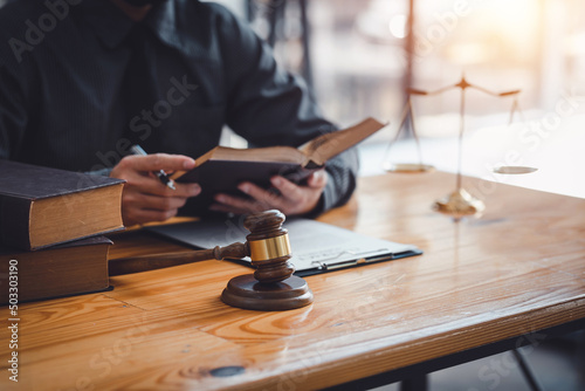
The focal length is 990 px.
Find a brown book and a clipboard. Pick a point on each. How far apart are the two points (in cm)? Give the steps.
Brown book: at (267, 163), depth ~ 110.5 cm
Clipboard: at (302, 241), depth ~ 111.9 cm
Offset in the image plane ~ 9.7 cm
Depth offset = 111.9 - 110.5 = 1.4 cm
Distance = sqrt(offset in the image plane**2 + depth offset**2) = sqrt(9.7**2 + 1.4**2) = 9.8 cm
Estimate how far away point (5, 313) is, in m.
0.923
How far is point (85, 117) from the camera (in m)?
1.386
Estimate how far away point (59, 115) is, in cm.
137.4
